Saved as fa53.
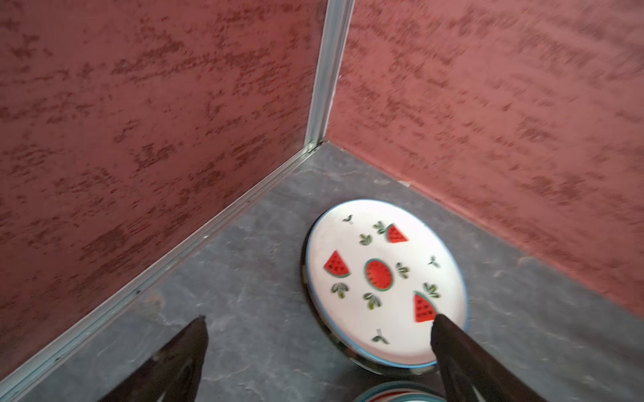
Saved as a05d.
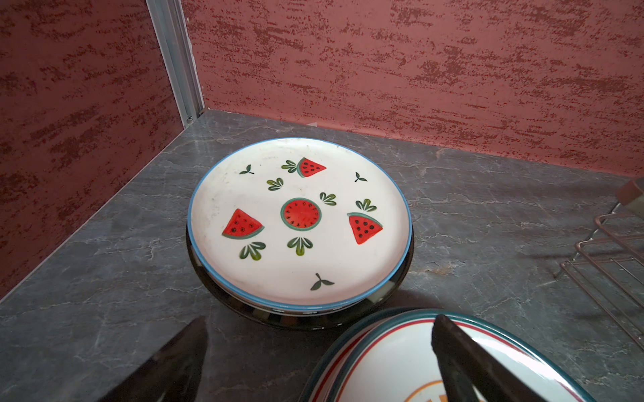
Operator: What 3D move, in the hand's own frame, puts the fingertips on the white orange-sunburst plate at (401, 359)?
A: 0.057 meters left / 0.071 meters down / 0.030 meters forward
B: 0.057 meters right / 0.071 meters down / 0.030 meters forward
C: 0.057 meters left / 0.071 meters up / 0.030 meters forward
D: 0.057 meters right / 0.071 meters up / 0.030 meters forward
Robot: B: 0.057 meters right / 0.071 meters down / 0.030 meters forward
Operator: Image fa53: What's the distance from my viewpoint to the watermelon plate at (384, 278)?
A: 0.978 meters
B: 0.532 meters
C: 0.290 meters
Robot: C: 0.290 meters
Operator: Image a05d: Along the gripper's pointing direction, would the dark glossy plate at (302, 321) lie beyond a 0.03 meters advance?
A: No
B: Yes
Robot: B: Yes
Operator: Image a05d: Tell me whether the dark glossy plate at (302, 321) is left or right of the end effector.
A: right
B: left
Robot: B: left
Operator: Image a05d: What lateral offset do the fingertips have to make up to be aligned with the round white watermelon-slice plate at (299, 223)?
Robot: 0.017 meters left
